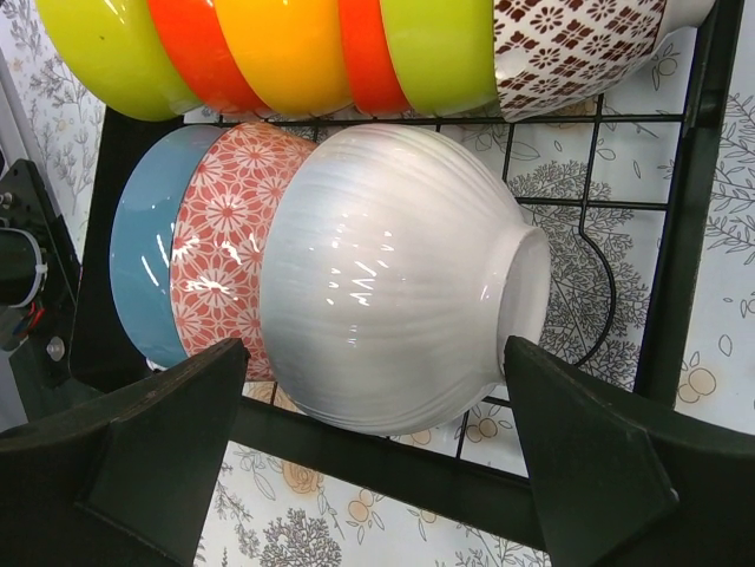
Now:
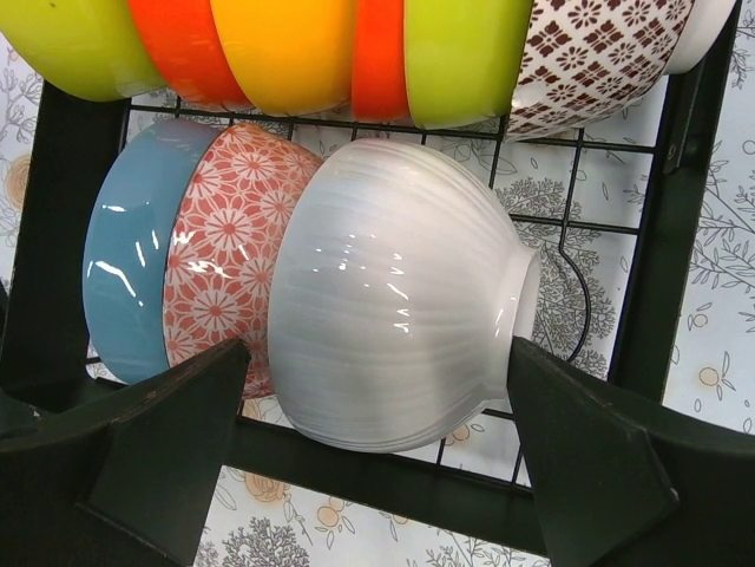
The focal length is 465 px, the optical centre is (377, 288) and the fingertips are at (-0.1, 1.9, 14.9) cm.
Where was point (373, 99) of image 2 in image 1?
[372, 89]
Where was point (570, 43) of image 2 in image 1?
[541, 3]
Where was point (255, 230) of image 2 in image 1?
[250, 213]
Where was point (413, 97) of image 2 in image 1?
[405, 81]
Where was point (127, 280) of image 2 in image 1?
[147, 264]
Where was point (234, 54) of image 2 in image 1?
[245, 62]
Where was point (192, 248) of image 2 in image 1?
[194, 231]
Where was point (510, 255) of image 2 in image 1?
[501, 232]
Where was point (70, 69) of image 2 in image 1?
[125, 93]
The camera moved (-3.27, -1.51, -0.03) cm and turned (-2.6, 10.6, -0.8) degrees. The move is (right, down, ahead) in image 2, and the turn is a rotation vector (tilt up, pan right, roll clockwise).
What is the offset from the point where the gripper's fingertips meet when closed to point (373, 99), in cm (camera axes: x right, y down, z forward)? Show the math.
Match in image 1: (372, 89)
Lens distortion: small
With the camera's turn undone = (372, 89) rotated by (2.6, -10.6, 0.8) degrees = (287, 59)
Parallax in x = 287 − 373 = -86 px
Pixels from centre = 287 − 377 = -90 px
Depth = (focal length × move right − pixels from centre × move ahead) ÷ parallax = (465 × (-3.27) − (-90) × (-0.03)) ÷ (-86) = (-1520.55 − 2.7) ÷ (-86) = -1523.25 ÷ (-86) = 17.7 cm
Right of the camera = (x − centre x) × depth ÷ focal length = (373 − 377) × 17.7 ÷ 465 = -0.2 cm
Down from the camera = (y − centre y) × depth ÷ focal length = (99 − 288) × 17.7 ÷ 465 = -7.2 cm
Offset = (right, down, depth) − fingertips = (-0.2, -7.2, 17.7) − (-0.1, 1.9, 14.9) = (-0.1, -9.1, 2.8) cm
Would closing now pinch that exact spot? no
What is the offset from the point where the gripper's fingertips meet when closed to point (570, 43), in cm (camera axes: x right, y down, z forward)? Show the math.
Match in image 1: (541, 3)
Lens distortion: small
With the camera's turn undone = (541, 3) rotated by (2.6, -10.6, 0.8) degrees = (456, -11)
Parallax in x = 456 − 570 = -114 px
Pixels from centre = 456 − 377 = 79 px
Depth = (focal length × move right − pixels from centre × move ahead) ÷ parallax = (465 × (-3.27) − 79 × (-0.03)) ÷ (-114) = (-1520.55 − (-2.37)) ÷ (-114) = -1518.18 ÷ (-114) = 13.3 cm
Right of the camera = (x − centre x) × depth ÷ focal length = (570 − 377) × 13.3 ÷ 465 = 5.5 cm
Down from the camera = (y − centre y) × depth ÷ focal length = (43 − 288) × 13.3 ÷ 465 = -7.0 cm
Offset = (right, down, depth) − fingertips = (5.5, -7.0, 13.3) − (-0.1, 1.9, 14.9) = (5.6, -8.9, -1.6) cm
Would closing now pinch that exact spot? no
